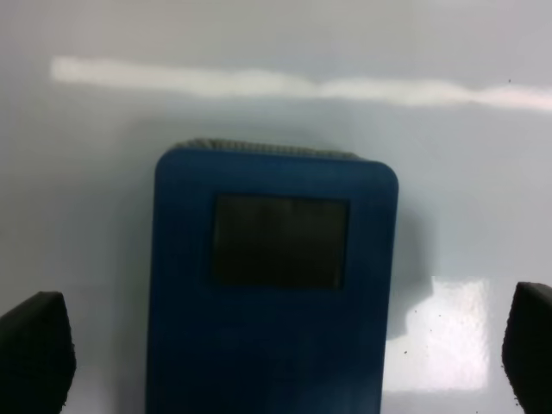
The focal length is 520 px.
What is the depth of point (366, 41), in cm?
13.5
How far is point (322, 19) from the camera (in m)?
0.134
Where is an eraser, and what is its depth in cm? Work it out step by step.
Position in the image: (272, 285)
Edges: (151, 275), (389, 285)
Size in pixels = sqrt((389 - 151)^2 + (285 - 275)^2) = 238 px
Real size: about 5.1 cm
Depth = focal length * real size / size in pixels = 520 * 5.1 / 238 = 11.1 cm
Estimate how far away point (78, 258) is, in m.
0.132
